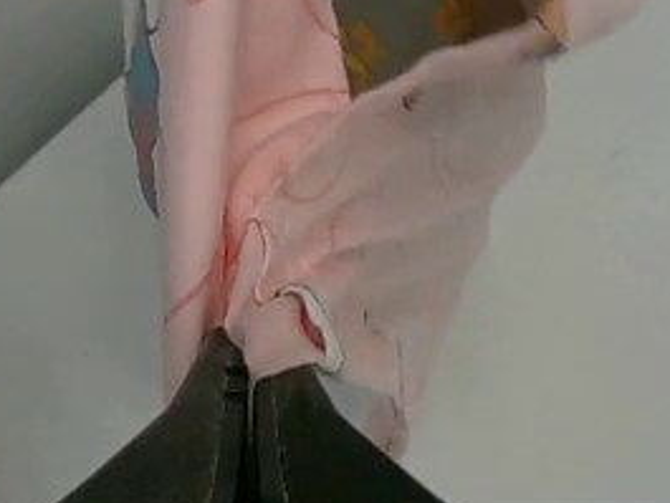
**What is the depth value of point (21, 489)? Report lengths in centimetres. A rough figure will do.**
63

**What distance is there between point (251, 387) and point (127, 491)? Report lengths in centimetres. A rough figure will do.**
3

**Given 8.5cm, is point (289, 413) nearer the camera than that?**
no

